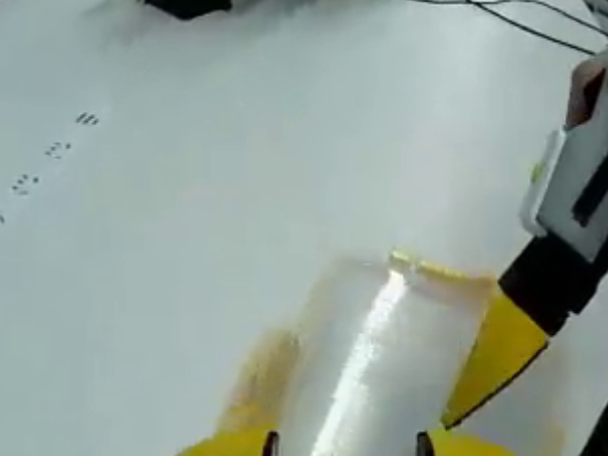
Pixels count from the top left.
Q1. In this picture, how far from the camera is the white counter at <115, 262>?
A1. 25.2 cm

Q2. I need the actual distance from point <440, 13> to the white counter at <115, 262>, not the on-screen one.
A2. 55.3 cm

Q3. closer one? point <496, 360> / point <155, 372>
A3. Point <496, 360>

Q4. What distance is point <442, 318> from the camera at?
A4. 24.1 cm

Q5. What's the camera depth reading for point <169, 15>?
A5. 48.9 cm

